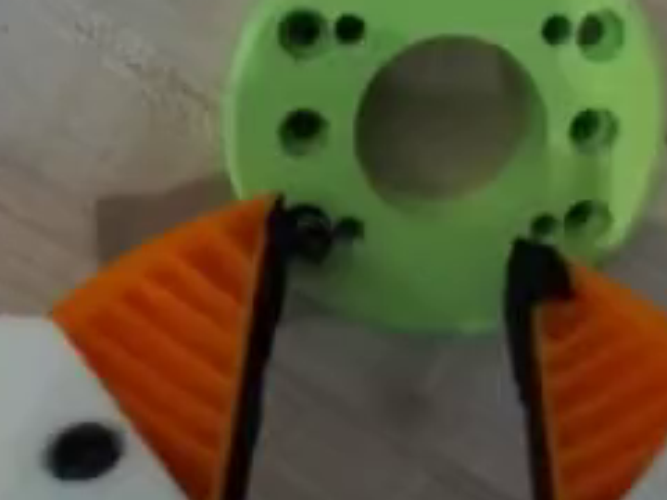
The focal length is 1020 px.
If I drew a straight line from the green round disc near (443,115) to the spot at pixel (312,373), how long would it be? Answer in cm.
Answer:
6.7 centimeters
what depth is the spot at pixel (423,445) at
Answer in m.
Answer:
0.241 meters
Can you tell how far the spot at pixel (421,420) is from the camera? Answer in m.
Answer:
0.239 meters
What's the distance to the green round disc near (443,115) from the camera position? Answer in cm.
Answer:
21.2 centimeters
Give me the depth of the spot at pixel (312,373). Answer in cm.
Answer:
23.4 centimeters
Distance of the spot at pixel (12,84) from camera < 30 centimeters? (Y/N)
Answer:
Y
